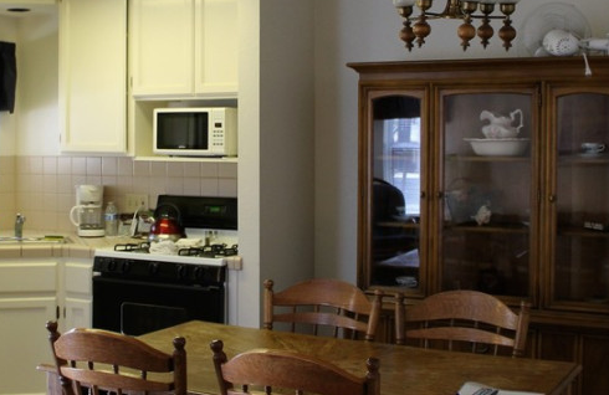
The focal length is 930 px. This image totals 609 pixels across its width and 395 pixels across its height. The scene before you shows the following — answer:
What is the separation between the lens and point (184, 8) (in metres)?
4.68

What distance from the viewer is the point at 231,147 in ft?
15.2

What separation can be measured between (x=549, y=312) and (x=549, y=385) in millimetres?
1382

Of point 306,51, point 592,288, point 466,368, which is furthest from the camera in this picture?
point 306,51

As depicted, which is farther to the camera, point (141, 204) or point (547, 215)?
point (141, 204)

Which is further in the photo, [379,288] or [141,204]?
[141,204]

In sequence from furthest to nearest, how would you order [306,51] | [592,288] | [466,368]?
[306,51] > [592,288] > [466,368]

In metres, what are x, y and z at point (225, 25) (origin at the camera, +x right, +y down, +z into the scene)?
(-0.39, -0.86, 4.59)

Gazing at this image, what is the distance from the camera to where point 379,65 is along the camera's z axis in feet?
13.6

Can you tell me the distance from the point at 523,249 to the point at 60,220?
2788 mm

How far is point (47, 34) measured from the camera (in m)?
5.46

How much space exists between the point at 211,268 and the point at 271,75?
95 centimetres

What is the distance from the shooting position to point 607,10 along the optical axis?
418 centimetres

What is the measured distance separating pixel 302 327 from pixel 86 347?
7.33ft

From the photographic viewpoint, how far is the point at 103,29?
491cm

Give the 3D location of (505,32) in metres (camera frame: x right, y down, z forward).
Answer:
(0.71, -0.58, 3.29)

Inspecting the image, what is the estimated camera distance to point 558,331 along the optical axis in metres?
3.93

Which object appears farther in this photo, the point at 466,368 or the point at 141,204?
the point at 141,204

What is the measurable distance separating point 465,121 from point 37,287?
225 centimetres

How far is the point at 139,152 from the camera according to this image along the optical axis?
492 cm

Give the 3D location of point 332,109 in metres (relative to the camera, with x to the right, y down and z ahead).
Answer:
(0.14, -0.45, 4.74)

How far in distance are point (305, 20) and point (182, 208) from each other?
4.00 ft

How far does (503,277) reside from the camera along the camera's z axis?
13.5 feet
